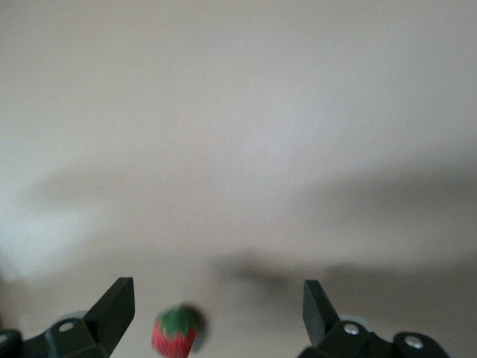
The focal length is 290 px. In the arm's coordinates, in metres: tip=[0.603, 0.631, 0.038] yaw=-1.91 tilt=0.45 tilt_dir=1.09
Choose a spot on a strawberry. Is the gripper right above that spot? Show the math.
Strawberry: pixel (176, 326)
Going straight down, the gripper lands at: (248, 263)
Gap right in the picture ≈ -0.053 m
Gap up in the picture ≈ -0.051 m
Picture right, in the arm's axes = (cos(yaw), sin(yaw)) = (cos(-1.91), sin(-1.91)) = (-0.333, -0.943)
Picture up, in the arm's axes = (-sin(yaw), cos(yaw)) = (0.943, -0.333)
Move = gap right · picture right + gap up · picture up = -0.053 · (-0.333, -0.943) + (-0.051) · (0.943, -0.333) = (-0.030, 0.067) m
Target = tip + move = (0.603, 0.631) + (-0.030, 0.067) = (0.573, 0.698) m
Distance to move = √((-0.030)² + 0.067²) = 0.073 m
Lined up (within 0.02 m)? 0.073 ≥ 0.02, so no
